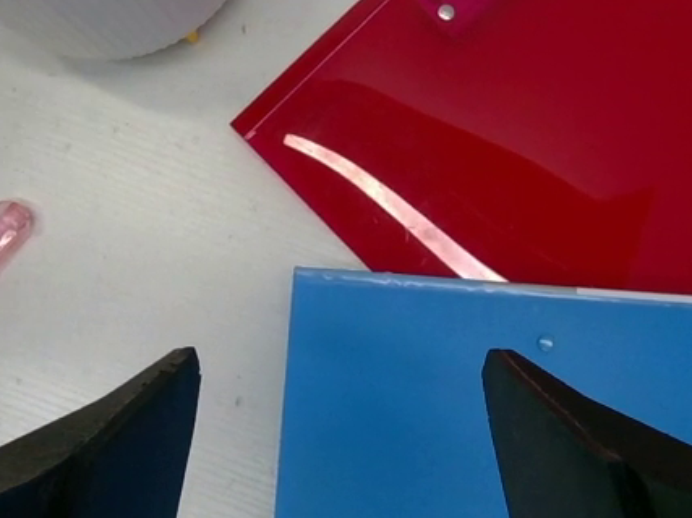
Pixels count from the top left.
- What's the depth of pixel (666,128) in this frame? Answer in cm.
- 30.1 centimeters
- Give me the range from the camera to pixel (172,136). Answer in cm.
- 31.7 centimeters
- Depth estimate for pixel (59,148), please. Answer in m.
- 0.320 meters
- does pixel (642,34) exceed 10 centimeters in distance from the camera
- yes
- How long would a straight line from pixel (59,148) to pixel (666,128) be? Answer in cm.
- 29.7 centimeters
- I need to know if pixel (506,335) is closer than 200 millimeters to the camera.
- no
